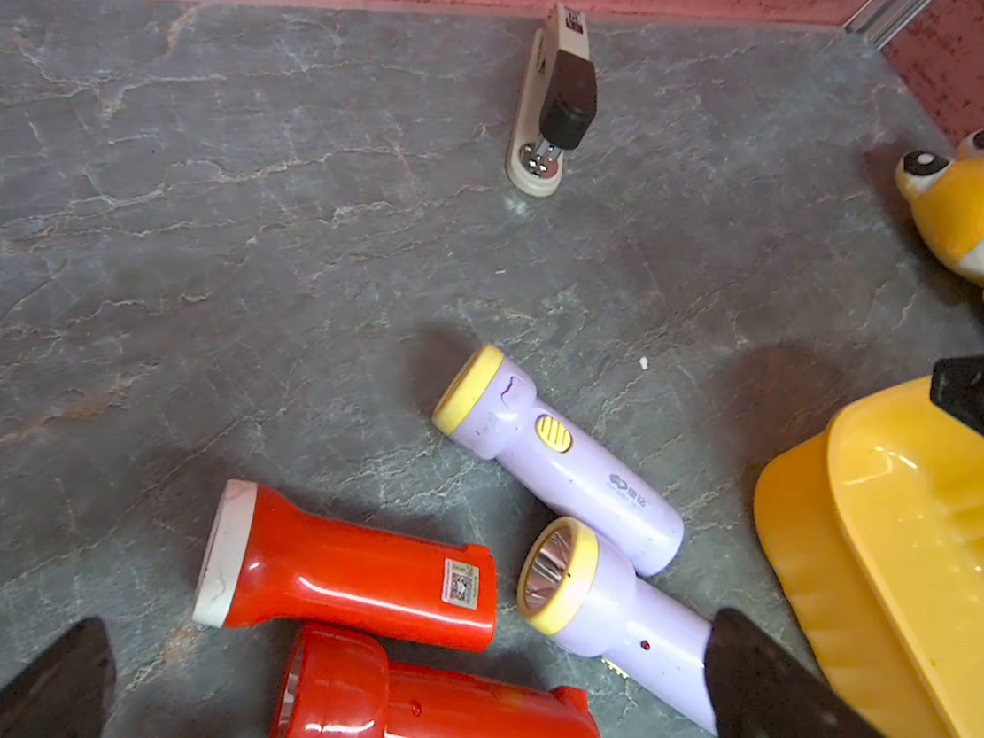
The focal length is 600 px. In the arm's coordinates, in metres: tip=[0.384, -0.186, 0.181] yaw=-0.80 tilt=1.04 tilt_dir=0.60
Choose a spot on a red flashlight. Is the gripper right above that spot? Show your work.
Red flashlight: at (288, 565)
Where the gripper would land: (308, 670)
Error right in the image ≈ -0.009 m
Error up in the image ≈ 0.031 m
Image right, in the arm's axes = (cos(yaw), sin(yaw)) = (cos(-0.80), sin(-0.80)) = (0.697, -0.717)
Image up, in the arm's axes = (-sin(yaw), cos(yaw)) = (0.717, 0.697)
Move = error right × image right + error up × image up = -0.009 × (0.697, -0.717) + 0.031 × (0.717, 0.697) = (0.016, 0.028) m
New position = tip + move = (0.384, -0.186) + (0.016, 0.028) = (0.400, -0.158) m
Length of the move = √(0.016² + 0.028²) = 0.032 m
Lined up (within 0.02 m)? 0.032 ≥ 0.02, so no
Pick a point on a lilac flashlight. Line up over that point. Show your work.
Lilac flashlight: at (584, 599)
Where the gripper would land: (308, 670)
Error right in the image ≈ 0.106 m
Error up in the image ≈ 0.023 m
Image right, in the arm's axes = (cos(yaw), sin(yaw)) = (cos(-0.80), sin(-0.80)) = (0.697, -0.717)
Image up, in the arm's axes = (-sin(yaw), cos(yaw)) = (0.717, 0.697)
Move = error right × image right + error up × image up = 0.106 × (0.697, -0.717) + 0.023 × (0.717, 0.697) = (0.090, -0.060) m
New position = tip + move = (0.384, -0.186) + (0.090, -0.060) = (0.474, -0.246) m
Length of the move = √(0.090² + (-0.060)²) = 0.108 m
Lined up to begin with (within 0.02 m)? 0.108 ≥ 0.02, so no
